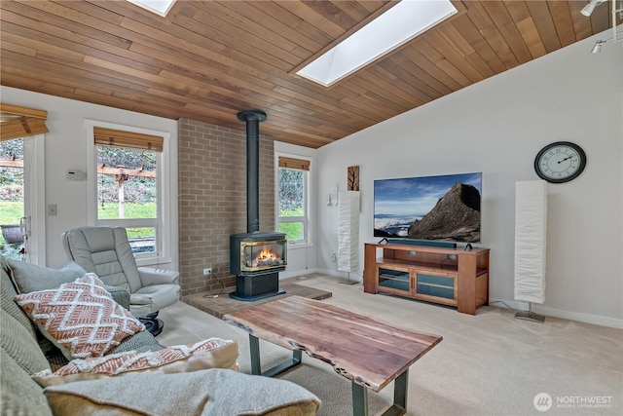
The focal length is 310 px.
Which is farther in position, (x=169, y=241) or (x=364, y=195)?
(x=364, y=195)

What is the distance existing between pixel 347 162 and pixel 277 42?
279cm

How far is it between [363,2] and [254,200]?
8.10 ft

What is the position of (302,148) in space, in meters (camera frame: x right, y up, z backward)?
(-0.16, 1.03, -5.41)

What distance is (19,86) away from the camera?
2.84 meters

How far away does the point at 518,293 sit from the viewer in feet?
10.7

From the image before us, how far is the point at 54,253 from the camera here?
310 cm

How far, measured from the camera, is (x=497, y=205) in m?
3.71

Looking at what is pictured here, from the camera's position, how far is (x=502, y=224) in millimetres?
3680

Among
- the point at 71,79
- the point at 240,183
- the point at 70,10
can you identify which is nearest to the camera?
the point at 70,10

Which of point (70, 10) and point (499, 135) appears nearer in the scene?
point (70, 10)

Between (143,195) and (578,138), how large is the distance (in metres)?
4.86

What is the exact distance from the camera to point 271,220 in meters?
4.92

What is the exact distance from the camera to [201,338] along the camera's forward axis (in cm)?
277

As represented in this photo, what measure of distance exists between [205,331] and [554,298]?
3.62 m

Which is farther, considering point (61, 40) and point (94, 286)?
point (61, 40)

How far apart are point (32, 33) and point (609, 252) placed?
528 cm

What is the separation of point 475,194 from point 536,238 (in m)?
0.78

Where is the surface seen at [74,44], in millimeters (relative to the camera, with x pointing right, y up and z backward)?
(-1816, 1253, -2393)

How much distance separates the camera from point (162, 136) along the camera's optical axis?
385 cm

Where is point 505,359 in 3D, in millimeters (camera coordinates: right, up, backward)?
(1486, -1155, -2391)

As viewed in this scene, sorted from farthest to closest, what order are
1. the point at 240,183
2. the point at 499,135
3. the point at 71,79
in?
the point at 240,183
the point at 499,135
the point at 71,79

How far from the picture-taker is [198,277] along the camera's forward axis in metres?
4.05
